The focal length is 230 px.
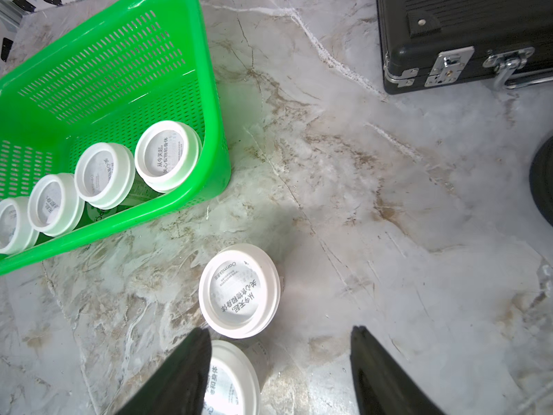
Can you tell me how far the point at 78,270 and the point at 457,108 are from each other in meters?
0.533

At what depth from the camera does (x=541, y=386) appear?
183 mm

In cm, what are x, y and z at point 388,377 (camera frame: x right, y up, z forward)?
(3.2, -4.5, 6.6)

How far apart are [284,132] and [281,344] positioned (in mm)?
230

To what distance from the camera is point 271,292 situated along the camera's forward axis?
18.8cm

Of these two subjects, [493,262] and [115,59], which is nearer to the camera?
[493,262]

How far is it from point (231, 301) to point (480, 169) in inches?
10.38

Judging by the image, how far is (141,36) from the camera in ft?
1.016

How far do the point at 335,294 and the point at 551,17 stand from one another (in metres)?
0.276

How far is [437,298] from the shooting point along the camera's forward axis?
214mm

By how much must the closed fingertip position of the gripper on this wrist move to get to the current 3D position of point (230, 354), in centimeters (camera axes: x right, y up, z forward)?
(-3.9, -6.1, 9.5)

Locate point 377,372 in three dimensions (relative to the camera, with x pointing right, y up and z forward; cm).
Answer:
(3.1, -4.6, 7.0)

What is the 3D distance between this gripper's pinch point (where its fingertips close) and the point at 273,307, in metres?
0.097

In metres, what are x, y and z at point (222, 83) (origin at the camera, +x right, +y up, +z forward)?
(-0.079, 0.170, 0.342)

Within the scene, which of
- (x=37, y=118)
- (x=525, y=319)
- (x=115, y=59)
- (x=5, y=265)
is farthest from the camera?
(x=37, y=118)

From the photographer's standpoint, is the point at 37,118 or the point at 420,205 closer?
the point at 420,205

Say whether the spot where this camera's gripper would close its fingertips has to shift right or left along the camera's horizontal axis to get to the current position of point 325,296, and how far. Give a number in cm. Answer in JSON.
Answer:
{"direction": "right", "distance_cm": 4.9}

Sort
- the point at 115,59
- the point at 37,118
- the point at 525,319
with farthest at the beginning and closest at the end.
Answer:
1. the point at 37,118
2. the point at 115,59
3. the point at 525,319

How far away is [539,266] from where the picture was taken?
19.6cm

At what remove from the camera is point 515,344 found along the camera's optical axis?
7.54 inches

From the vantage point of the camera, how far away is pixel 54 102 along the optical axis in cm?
36.4

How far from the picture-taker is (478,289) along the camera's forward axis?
8.11 inches

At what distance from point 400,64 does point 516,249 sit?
0.618ft

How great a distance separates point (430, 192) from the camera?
0.233 metres

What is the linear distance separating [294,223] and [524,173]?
22.2 centimetres

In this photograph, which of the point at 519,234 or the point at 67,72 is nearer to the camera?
the point at 519,234

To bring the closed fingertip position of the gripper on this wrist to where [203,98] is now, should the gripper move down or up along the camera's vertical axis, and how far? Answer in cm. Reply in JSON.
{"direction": "up", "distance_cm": 14.6}
